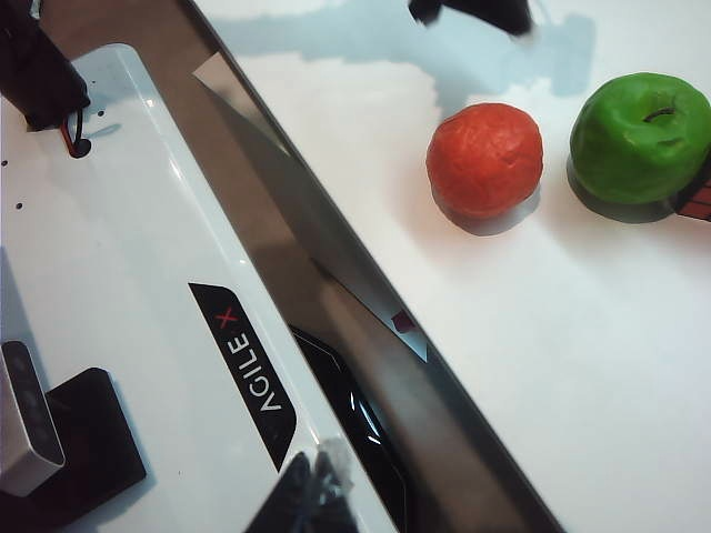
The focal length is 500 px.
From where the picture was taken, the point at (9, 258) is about 40.4 centimeters away.
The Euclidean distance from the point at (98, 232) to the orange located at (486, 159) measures 30.2 centimeters.
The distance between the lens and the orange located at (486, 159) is 29.6 centimeters.
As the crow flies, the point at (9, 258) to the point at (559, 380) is 42.0 centimeters.
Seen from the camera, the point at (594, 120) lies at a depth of 30.9 centimeters.
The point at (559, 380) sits 31.7 centimeters from the camera.
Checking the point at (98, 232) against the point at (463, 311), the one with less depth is the point at (463, 311).
